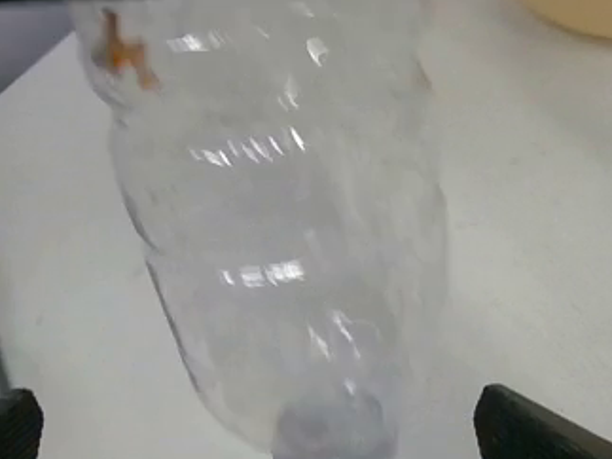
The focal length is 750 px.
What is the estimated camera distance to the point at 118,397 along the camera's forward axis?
0.443 m

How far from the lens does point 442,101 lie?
450mm

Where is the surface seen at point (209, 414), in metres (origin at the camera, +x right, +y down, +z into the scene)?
(-0.055, 0.104, 0.412)

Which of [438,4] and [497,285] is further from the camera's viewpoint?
[438,4]

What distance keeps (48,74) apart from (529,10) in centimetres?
38.7

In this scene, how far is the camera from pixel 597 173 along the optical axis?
390mm

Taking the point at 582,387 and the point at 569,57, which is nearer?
the point at 582,387

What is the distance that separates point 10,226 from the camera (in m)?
0.557

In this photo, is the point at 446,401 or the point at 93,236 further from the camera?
the point at 93,236

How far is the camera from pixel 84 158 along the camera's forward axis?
1.831ft

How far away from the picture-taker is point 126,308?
473 mm

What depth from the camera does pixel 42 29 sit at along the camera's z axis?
0.682m

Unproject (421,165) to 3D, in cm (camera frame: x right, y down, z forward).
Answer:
(6.5, -3.6, 43.5)

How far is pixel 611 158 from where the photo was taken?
391 millimetres

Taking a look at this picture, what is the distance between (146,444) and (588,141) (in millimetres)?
293

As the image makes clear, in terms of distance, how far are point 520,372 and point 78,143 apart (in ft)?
1.226

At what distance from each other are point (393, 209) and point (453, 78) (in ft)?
0.295

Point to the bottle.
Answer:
(279, 239)
